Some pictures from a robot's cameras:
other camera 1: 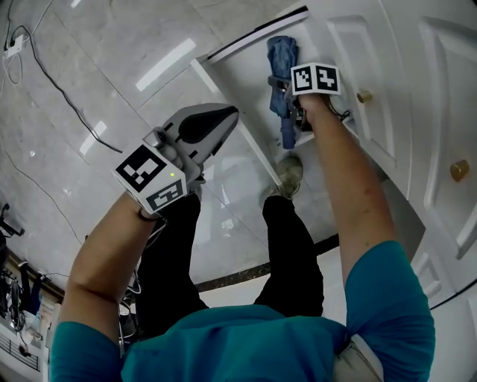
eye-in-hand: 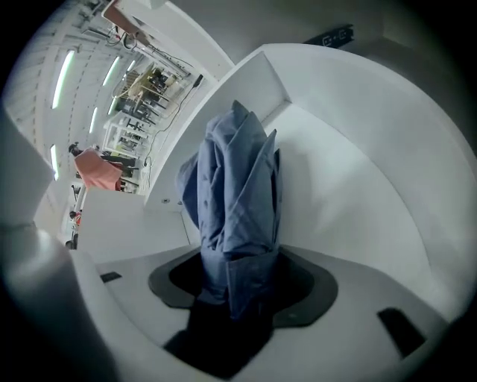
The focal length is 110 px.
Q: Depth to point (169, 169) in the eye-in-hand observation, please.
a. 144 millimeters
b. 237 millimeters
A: a.
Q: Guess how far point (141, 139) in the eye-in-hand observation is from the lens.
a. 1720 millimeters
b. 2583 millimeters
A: a.
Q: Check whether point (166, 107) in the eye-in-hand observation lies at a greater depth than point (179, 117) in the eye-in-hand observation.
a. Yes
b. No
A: a.
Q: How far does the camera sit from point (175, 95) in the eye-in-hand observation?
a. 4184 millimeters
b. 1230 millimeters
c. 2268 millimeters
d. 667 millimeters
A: b.
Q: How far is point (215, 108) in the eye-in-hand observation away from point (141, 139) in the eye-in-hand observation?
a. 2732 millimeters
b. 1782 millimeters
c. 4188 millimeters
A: a.
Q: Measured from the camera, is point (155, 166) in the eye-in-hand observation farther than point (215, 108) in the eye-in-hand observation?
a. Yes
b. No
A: a.
